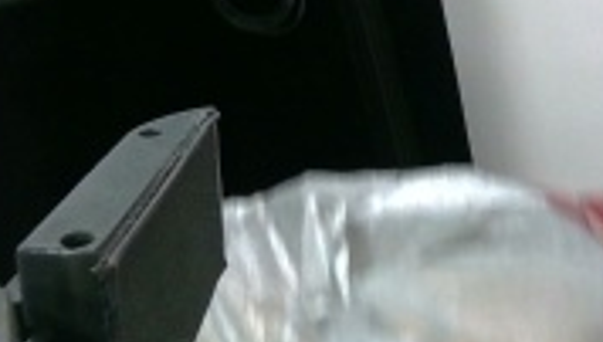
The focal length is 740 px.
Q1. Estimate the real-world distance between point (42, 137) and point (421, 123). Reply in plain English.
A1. Straight-line distance, point (42, 137) to point (421, 123): 0.87 meters.

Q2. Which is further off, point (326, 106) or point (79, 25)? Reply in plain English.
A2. Of point (326, 106) and point (79, 25), the one with the larger depth is point (326, 106).

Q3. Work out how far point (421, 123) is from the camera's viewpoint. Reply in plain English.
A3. In this image, the depth of point (421, 123) is roughly 1.82 meters.

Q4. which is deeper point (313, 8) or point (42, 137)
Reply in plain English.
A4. Of point (313, 8) and point (42, 137), the one farther from the camera is point (313, 8).

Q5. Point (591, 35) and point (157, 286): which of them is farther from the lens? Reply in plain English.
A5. From the camera's viewpoint, the farther of point (591, 35) and point (157, 286) is point (591, 35).

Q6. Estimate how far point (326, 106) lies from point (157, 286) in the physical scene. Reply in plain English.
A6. As the crow flies, point (157, 286) to point (326, 106) is 1.78 meters.

